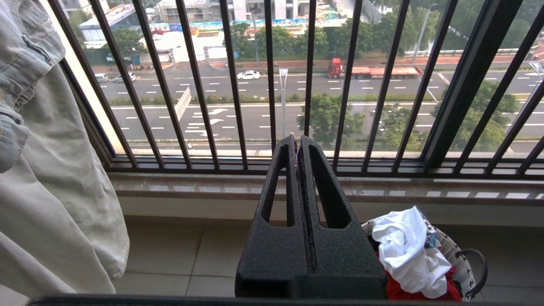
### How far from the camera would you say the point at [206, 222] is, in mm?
1358 mm.

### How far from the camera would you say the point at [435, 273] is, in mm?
792 mm.

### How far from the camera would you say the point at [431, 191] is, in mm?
1169 mm.

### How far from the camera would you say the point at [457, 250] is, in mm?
899 mm.

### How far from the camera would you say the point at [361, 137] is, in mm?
1165 mm.

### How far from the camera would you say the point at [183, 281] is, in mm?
1180 mm.

